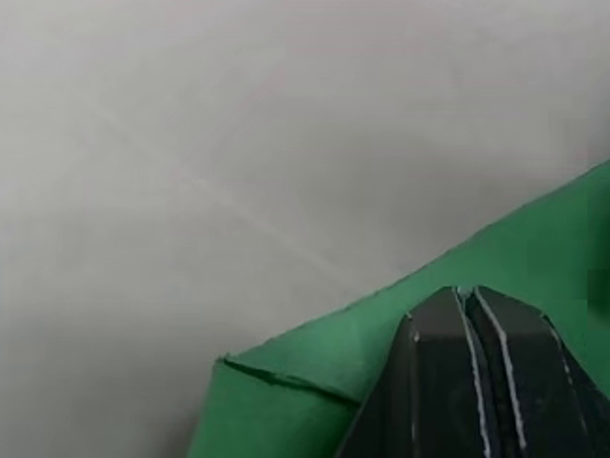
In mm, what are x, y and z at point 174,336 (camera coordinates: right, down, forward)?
(-18, 15, 108)

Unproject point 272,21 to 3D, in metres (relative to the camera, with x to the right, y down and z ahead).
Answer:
(-0.006, -0.039, 0.145)

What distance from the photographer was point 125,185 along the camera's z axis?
0.412 ft

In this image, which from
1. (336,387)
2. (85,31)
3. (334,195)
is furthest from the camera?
(85,31)

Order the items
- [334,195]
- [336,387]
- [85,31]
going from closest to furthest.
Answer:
[336,387], [334,195], [85,31]

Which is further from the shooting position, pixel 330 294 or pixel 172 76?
pixel 172 76

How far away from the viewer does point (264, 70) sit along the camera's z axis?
138mm

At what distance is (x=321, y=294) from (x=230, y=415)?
0.023 metres

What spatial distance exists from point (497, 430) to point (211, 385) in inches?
1.77

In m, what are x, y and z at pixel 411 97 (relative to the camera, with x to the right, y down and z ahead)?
(0.019, -0.023, 0.132)

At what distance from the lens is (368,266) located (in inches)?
4.39

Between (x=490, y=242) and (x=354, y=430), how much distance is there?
5.1cm

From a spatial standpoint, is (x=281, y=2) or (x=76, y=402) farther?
(x=281, y=2)

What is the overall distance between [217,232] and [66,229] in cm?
2.4

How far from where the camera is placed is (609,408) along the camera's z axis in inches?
2.56

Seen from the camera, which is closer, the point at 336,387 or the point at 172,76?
the point at 336,387

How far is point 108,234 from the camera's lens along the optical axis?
0.395 ft

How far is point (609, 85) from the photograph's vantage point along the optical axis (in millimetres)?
131

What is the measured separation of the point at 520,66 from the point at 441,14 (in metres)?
0.020

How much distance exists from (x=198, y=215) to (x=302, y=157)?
2.0 cm

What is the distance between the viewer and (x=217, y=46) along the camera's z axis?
0.142 metres

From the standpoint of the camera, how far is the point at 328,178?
123mm

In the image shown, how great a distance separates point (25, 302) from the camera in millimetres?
115
